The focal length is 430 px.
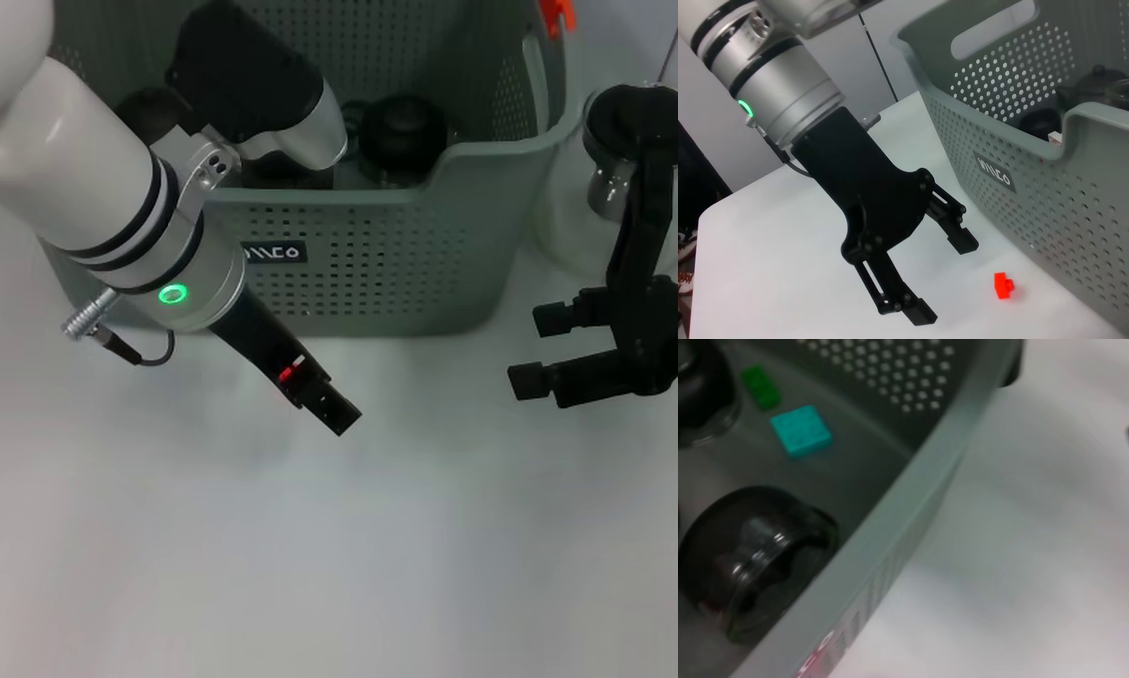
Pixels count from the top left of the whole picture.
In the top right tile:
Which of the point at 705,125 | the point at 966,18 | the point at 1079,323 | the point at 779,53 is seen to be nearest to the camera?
the point at 779,53

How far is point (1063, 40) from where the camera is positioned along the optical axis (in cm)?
50.9

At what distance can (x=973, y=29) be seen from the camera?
869mm

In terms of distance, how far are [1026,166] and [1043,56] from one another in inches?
11.11

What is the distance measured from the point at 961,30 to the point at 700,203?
6.766 feet

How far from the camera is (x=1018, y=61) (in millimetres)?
503

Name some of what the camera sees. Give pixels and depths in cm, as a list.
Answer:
- red block (1003, 285): 36.1 cm

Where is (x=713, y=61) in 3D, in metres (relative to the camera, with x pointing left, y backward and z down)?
(0.122, -0.272, -0.070)

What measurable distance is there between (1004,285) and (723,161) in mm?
664

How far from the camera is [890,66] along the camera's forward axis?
0.895 metres

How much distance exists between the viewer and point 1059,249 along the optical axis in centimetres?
30.5

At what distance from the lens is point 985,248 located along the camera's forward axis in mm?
418

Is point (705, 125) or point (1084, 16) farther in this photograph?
point (705, 125)

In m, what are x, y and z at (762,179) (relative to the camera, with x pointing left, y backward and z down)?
(0.257, -0.757, 0.013)

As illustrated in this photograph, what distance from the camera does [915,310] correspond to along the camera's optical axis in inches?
12.25

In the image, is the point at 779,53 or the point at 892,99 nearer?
the point at 779,53

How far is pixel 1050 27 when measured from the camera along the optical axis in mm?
498

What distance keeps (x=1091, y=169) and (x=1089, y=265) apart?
0.091 m
